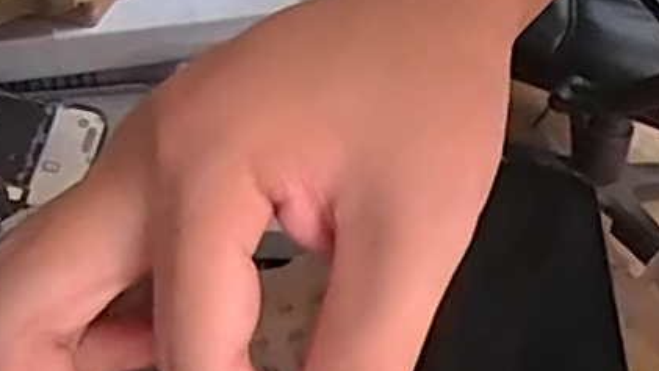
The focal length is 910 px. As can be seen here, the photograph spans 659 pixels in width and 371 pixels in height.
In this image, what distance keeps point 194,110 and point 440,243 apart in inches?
2.33

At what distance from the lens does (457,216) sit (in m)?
0.20

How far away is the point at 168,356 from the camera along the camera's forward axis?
0.660 feet

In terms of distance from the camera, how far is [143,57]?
1.574 ft

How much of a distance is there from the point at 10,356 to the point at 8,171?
24.0 centimetres

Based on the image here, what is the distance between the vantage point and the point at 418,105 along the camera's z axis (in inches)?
7.71

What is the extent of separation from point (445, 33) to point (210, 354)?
0.09m

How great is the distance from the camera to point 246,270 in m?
0.20

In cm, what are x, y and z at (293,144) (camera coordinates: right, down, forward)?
(-0.8, -0.9, 19.2)

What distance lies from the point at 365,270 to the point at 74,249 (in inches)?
2.60

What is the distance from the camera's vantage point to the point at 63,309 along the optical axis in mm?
205

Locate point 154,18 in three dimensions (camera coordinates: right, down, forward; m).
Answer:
(-0.094, -0.089, 0.479)

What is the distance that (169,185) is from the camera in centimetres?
19.4

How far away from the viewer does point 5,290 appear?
0.669ft

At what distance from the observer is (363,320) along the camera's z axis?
0.633 feet

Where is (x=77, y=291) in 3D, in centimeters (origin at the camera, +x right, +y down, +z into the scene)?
(-5.7, 2.4, 20.6)

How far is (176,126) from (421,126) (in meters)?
0.05

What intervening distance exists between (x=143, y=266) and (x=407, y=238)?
6.3 centimetres
